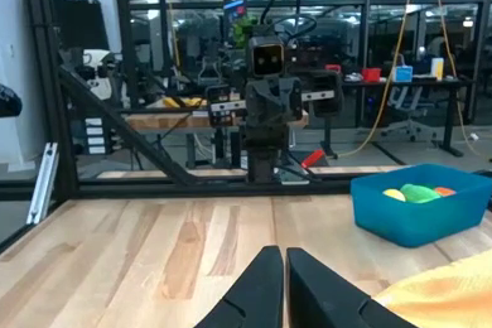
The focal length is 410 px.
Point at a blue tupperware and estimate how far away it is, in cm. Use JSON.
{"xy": [421, 221], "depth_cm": 51.9}
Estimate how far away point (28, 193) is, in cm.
73.8
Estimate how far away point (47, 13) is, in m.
0.65
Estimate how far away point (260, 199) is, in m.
0.72
